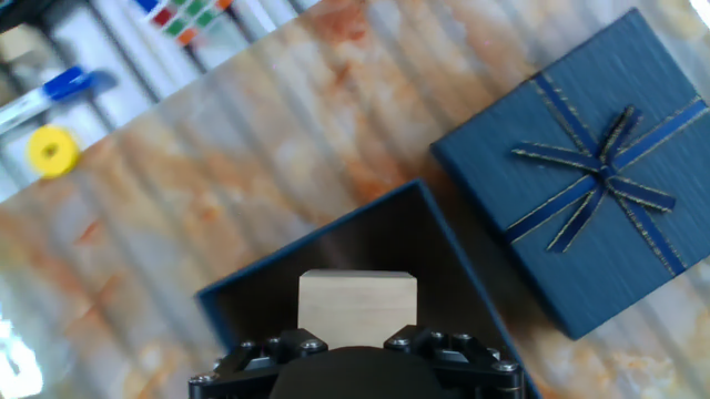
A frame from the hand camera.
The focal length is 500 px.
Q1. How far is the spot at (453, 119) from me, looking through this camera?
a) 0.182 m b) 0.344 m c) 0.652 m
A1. b

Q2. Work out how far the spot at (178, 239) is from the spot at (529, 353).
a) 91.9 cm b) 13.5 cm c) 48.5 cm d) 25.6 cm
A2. d

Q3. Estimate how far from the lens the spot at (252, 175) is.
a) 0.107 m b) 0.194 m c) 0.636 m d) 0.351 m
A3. d

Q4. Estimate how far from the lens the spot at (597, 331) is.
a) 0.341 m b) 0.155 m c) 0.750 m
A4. a

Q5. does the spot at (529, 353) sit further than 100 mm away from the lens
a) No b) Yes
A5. b

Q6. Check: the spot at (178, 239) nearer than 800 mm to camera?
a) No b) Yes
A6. b

